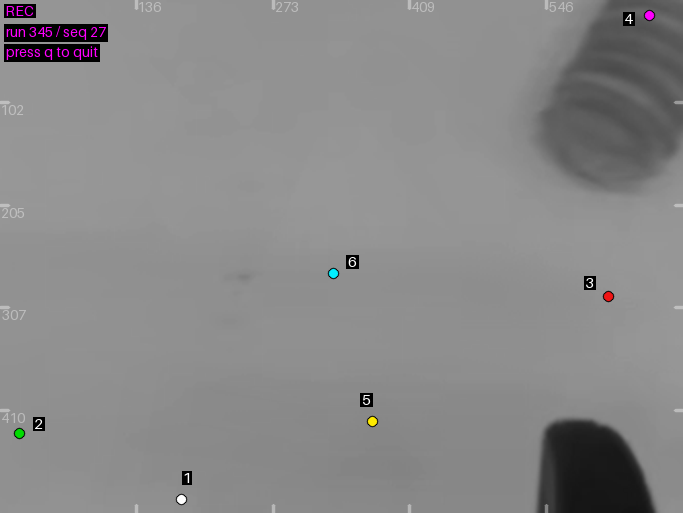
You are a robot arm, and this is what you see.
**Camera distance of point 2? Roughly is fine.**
~499 millimetres

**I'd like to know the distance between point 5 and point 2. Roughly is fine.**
~139 millimetres

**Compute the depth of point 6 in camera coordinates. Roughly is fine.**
~541 millimetres

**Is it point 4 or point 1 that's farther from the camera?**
point 4

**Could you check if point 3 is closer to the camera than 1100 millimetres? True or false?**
true

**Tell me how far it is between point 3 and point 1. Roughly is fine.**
~197 millimetres

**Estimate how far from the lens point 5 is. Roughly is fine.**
~503 millimetres

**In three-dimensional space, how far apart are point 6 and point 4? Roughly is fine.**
~189 millimetres

